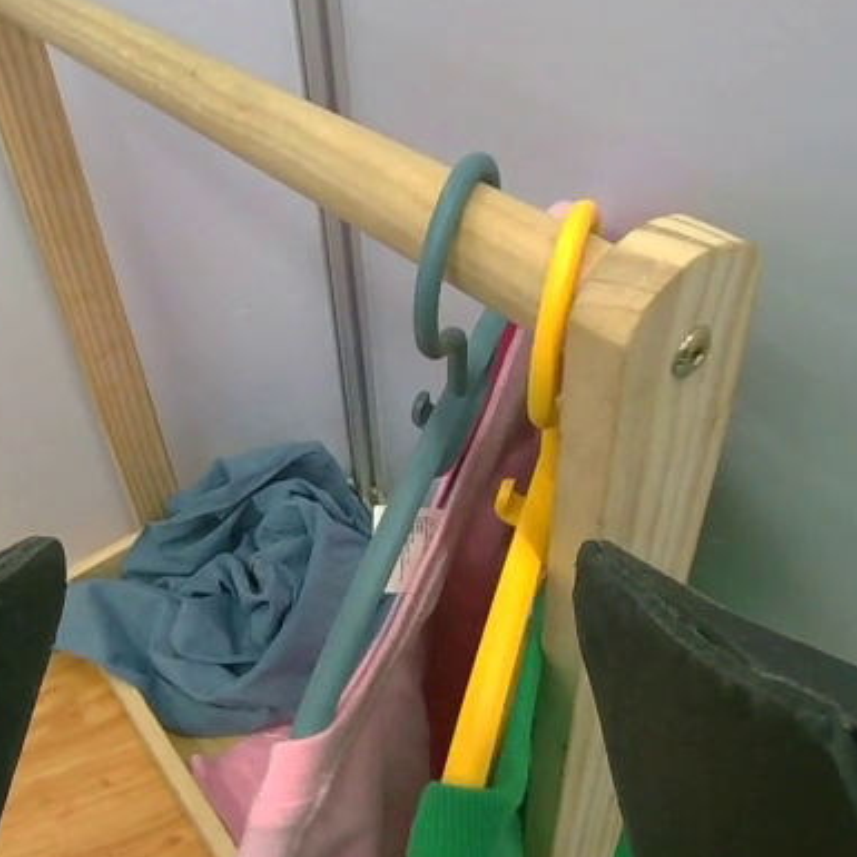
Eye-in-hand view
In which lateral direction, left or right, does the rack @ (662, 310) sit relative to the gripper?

right

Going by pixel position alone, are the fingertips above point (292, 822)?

yes

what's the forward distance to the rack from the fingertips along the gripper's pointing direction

54mm

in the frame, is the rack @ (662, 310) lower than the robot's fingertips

no

